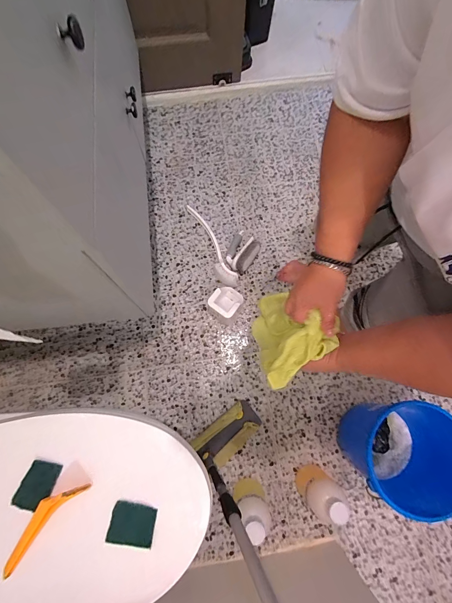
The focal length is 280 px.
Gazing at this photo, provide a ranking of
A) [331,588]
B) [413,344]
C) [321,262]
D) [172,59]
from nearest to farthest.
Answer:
[413,344], [321,262], [331,588], [172,59]

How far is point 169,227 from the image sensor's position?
109.6cm

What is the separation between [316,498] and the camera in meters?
0.726

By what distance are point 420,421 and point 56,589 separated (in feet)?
2.909

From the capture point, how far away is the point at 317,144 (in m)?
1.181

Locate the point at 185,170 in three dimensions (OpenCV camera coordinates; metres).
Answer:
(-0.164, -0.539, 1.153)

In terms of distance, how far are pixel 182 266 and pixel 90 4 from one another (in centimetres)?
74.7

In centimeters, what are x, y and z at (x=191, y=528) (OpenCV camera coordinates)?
(-5.7, 37.7, 46.7)

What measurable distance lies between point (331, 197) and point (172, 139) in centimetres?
109.2

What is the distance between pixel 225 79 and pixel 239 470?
58.42 inches

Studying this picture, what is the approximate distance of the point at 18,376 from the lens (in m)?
0.948

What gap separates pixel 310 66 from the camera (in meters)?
1.363

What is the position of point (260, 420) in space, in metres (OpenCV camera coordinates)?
(0.111, 0.387, 0.916)

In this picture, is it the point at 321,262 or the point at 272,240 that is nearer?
the point at 321,262

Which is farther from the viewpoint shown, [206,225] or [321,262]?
[206,225]

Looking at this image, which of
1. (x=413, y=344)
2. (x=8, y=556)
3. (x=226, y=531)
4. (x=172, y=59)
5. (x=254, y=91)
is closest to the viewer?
(x=413, y=344)

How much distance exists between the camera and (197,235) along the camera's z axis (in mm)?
1087

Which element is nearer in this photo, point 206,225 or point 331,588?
point 331,588

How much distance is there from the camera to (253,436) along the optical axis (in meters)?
0.904

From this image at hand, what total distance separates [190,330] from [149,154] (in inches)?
29.70

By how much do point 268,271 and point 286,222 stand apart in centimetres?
22.1

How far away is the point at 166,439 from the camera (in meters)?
0.524

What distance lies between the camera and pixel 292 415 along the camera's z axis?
92.7 cm
